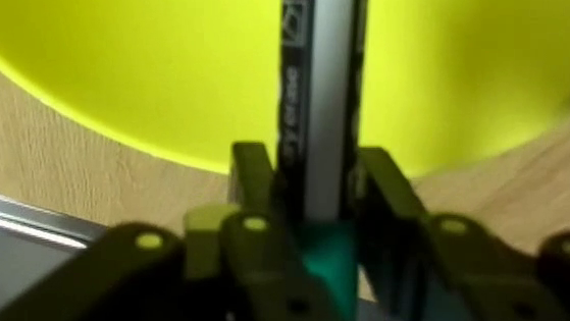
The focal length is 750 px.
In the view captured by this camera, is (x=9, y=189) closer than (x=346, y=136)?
No

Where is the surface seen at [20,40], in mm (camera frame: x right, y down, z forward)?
(-76, -35, 206)

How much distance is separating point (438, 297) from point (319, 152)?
1.57 inches

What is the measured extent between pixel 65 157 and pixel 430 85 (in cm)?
27.0

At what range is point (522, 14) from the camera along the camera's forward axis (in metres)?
0.19

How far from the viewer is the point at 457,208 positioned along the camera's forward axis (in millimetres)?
398

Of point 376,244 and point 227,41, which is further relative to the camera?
point 227,41

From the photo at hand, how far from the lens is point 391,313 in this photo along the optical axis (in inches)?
5.85

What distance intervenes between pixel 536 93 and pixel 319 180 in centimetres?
6.9

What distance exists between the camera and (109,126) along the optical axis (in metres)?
0.23

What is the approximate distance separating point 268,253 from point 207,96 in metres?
0.12

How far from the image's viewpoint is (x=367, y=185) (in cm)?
15.9

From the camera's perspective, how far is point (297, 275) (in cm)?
10.7

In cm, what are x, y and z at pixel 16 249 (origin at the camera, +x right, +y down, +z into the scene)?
(-22.1, 7.4, 59.6)

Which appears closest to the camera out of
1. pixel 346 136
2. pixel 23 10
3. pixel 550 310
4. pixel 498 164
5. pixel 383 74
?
pixel 550 310

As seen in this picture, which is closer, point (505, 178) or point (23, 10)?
point (23, 10)

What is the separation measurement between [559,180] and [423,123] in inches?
6.59

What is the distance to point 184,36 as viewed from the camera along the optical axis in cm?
23.3

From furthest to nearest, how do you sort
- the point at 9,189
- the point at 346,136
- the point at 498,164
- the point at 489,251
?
the point at 9,189
the point at 498,164
the point at 346,136
the point at 489,251

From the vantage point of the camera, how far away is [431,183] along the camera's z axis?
0.38 meters

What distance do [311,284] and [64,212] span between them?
424 mm

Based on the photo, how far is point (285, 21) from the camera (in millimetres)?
146

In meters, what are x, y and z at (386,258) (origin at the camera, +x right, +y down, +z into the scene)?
(0.019, 0.018, 0.148)
